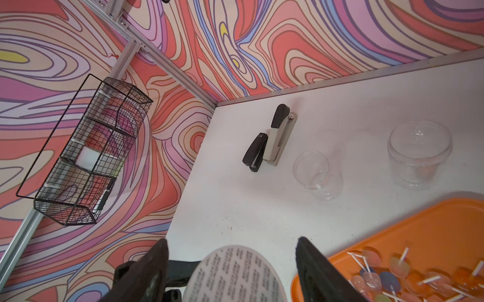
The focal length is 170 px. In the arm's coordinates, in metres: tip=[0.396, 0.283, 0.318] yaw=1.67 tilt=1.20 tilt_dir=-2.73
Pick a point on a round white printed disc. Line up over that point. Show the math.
Round white printed disc: at (233, 274)
Spot straight below the gripper: (235, 247)
Offset right in the picture: about 0.001 m
Offset up in the picture: about -0.012 m
Picture right, in the arm's axes = (cos(yaw), sin(yaw)) = (cos(1.67), sin(1.67)) = (-0.099, 0.995)
Picture up, in the arm's axes = (-sin(yaw), cos(yaw)) = (-0.995, -0.099)
Move = offset right * picture right + offset up * picture up = 0.001 * (-0.099, 0.995) + (-0.012) * (-0.995, -0.099) = (0.012, 0.002) m
New position = tip + move = (0.396, 0.283) + (0.012, 0.002) = (0.408, 0.285) m
Distance to move = sqrt(0.012^2 + 0.002^2) = 0.012 m
Lined up to begin with (within 0.02 m)? 0.012 < 0.02, so yes
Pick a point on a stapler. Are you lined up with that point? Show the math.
Stapler: at (272, 138)
Spot straight below the gripper: (235, 247)
Offset right in the picture: about -0.072 m, after correcting for the viewing angle (in raw pixels, the point is right of the landing spot)
Offset up in the picture: about 0.274 m
Picture right, in the arm's axes = (cos(yaw), sin(yaw)) = (cos(1.67), sin(1.67)) = (-0.099, 0.995)
Picture up, in the arm's axes = (-sin(yaw), cos(yaw)) = (-0.995, -0.099)
Move = offset right * picture right + offset up * picture up = -0.072 * (-0.099, 0.995) + 0.274 * (-0.995, -0.099) = (-0.266, -0.099) m
New position = tip + move = (0.396, 0.283) + (-0.266, -0.099) = (0.130, 0.184) m
Distance to move = sqrt((-0.266)^2 + (-0.099)^2) = 0.284 m
Lined up (within 0.02 m)? 0.284 >= 0.02, so no
